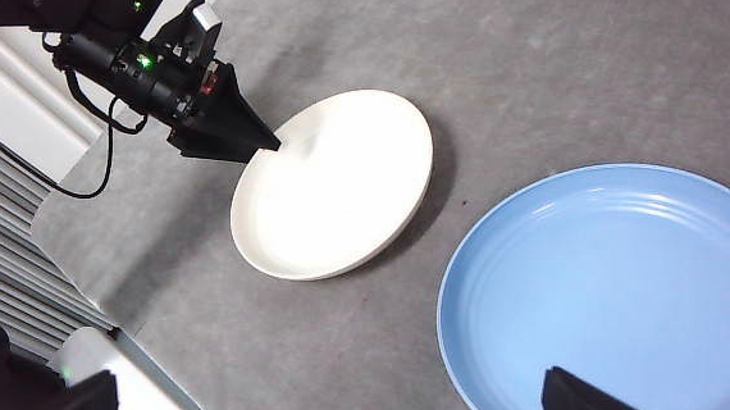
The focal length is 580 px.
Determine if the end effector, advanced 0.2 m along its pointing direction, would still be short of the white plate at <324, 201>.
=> yes
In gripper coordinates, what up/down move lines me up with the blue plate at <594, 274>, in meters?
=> down 0.078 m
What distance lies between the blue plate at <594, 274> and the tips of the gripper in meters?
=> about 0.301 m
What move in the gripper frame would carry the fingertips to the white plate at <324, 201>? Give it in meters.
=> left 0.005 m, down 0.078 m, forward 0.401 m
